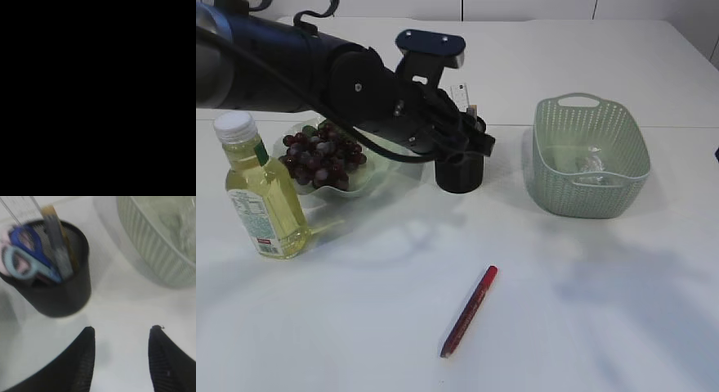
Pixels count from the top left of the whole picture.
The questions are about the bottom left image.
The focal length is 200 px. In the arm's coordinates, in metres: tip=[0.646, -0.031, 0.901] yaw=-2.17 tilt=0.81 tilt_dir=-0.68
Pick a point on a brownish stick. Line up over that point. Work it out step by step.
Brownish stick: at (49, 211)
Going straight down, the gripper lands at: (110, 361)
Gap right in the image ≈ -0.063 m
Gap up in the image ≈ 0.114 m
Image right, in the arm's axes = (cos(yaw), sin(yaw)) = (cos(-2.17), sin(-2.17)) = (-0.564, -0.826)
Image up, in the arm's axes = (-sin(yaw), cos(yaw)) = (0.826, -0.564)
Move = gap right × image right + gap up × image up = -0.063 × (-0.564, -0.826) + 0.114 × (0.826, -0.564) = (0.130, -0.012) m
Goal = tip + move = (0.646, -0.031) + (0.130, -0.012) = (0.776, -0.043) m
Distance to move = √(0.130² + (-0.012)²) = 0.131 m
Lined up before the move (within 0.02 m)? 0.131 ≥ 0.02, so no
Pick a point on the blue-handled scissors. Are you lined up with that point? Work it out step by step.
Blue-handled scissors: at (26, 257)
Going straight down, the gripper lands at: (110, 361)
Gap right in the image ≈ -0.082 m
Gap up in the image ≈ 0.077 m
Image right, in the arm's axes = (cos(yaw), sin(yaw)) = (cos(-2.17), sin(-2.17)) = (-0.564, -0.826)
Image up, in the arm's axes = (-sin(yaw), cos(yaw)) = (0.826, -0.564)
Move = gap right × image right + gap up × image up = -0.082 × (-0.564, -0.826) + 0.077 × (0.826, -0.564) = (0.110, 0.024) m
Goal = tip + move = (0.646, -0.031) + (0.110, 0.024) = (0.756, -0.007) m
Distance to move = √(0.110² + 0.024²) = 0.113 m
Lined up (within 0.02 m)? 0.113 ≥ 0.02, so no
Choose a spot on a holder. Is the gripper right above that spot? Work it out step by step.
Holder: at (65, 298)
Going straight down, the gripper lands at: (110, 361)
Gap right in the image ≈ -0.049 m
Gap up in the image ≈ 0.051 m
Image right, in the arm's axes = (cos(yaw), sin(yaw)) = (cos(-2.17), sin(-2.17)) = (-0.564, -0.826)
Image up, in the arm's axes = (-sin(yaw), cos(yaw)) = (0.826, -0.564)
Move = gap right × image right + gap up × image up = -0.049 × (-0.564, -0.826) + 0.051 × (0.826, -0.564) = (0.070, 0.012) m
Goal = tip + move = (0.646, -0.031) + (0.070, 0.012) = (0.716, -0.019) m
Distance to move = √(0.070² + 0.012²) = 0.071 m
Lined up (within 0.02 m)? 0.071 ≥ 0.02, so no
